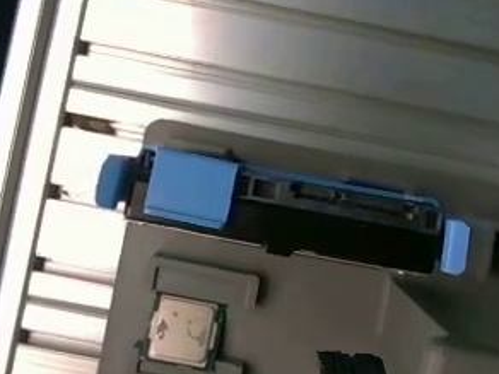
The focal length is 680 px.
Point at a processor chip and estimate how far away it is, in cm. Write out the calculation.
Pixel: (185, 330)
Edge pixels: (150, 325), (218, 338)
Apparent size = √((218 - 150)² + (338 - 325)²) = 69 px
Real size ≈ 3.5 cm
Depth = focal length · real size / apparent size = 680 · 3.5 / 69 = 34.5 cm
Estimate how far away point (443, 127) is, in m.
0.374
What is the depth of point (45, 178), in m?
0.365
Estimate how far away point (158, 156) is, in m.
0.209
